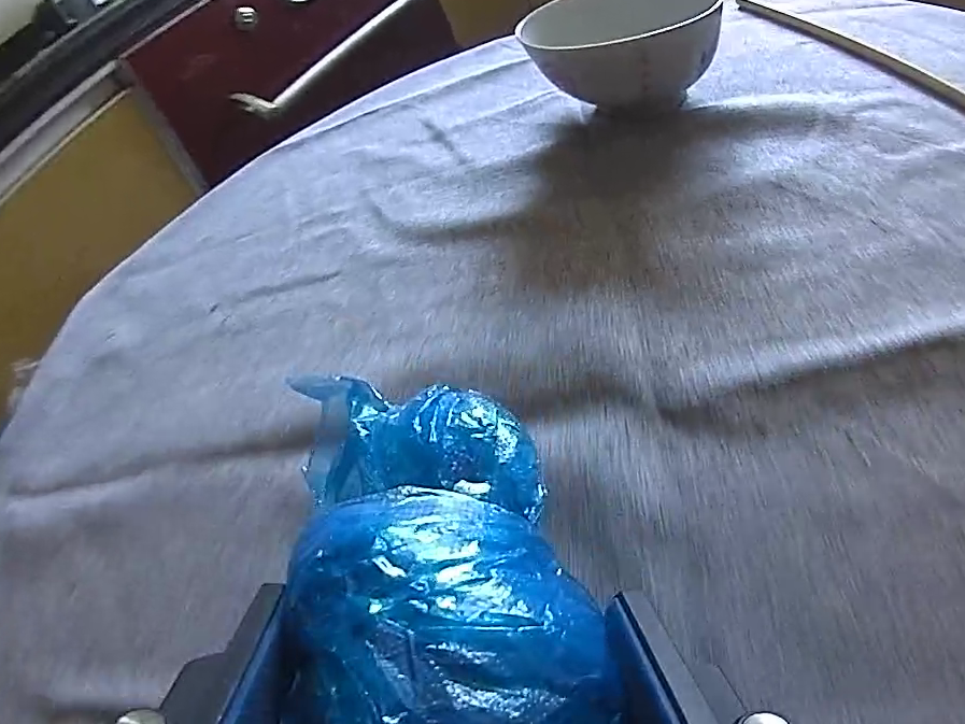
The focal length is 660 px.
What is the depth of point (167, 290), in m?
0.395
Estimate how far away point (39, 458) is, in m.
0.331
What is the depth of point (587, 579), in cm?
17.6
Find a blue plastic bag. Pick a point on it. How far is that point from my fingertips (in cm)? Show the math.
Where the fingertips would meet: at (449, 607), depth ≈ 12.9 cm
Blue plastic bag: at (454, 692), depth ≈ 9.4 cm
Forward = object depth - fingertip depth = 9.4 - 12.9 = -3.5 cm
Right of the fingertips ≈ 0.0 cm
Down from the fingertips ≈ 0.4 cm
Distance = √(forward² + right² + down²) = √((-3.5)² + 0.0² + 0.4²) = 3.5 cm
